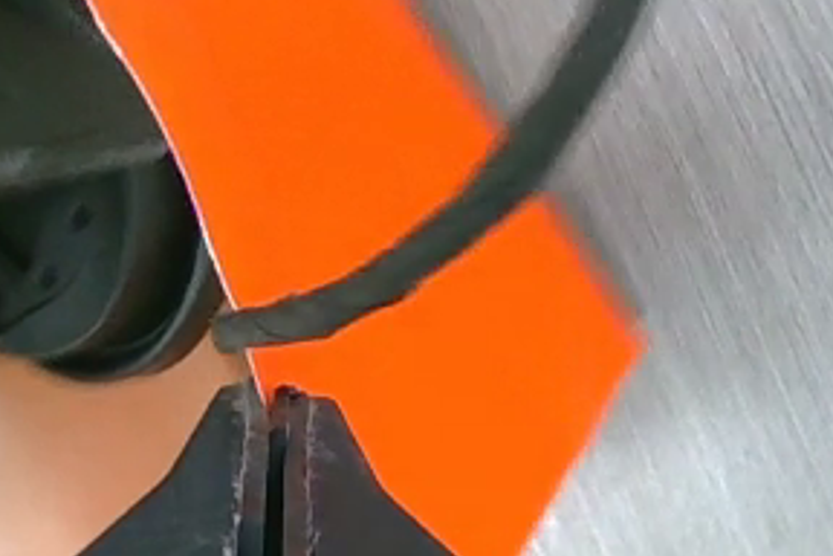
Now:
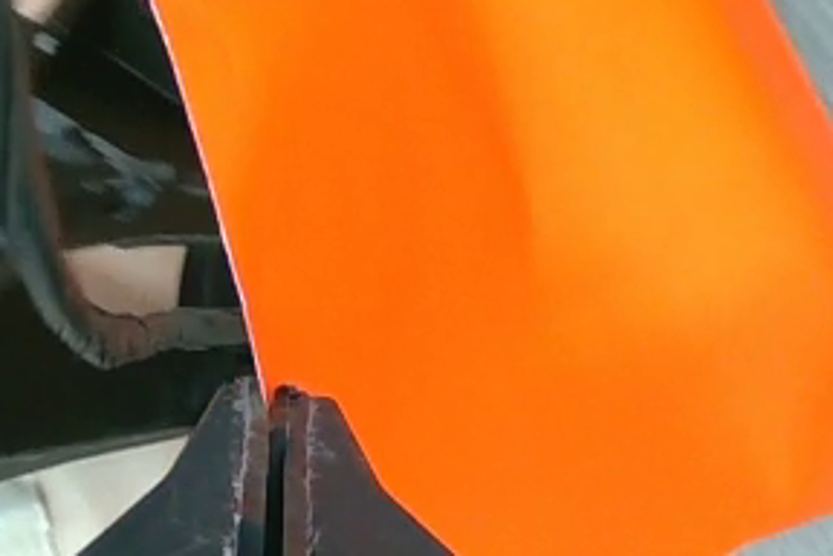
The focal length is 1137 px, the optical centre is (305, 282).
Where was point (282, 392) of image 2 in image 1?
on the gripper
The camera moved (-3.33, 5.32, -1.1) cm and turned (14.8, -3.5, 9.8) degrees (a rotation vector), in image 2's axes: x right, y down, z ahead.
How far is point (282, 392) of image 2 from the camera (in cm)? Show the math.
In image 1: it moves with the camera, so can't triangulate
Estimated depth ≈ 14.5 cm
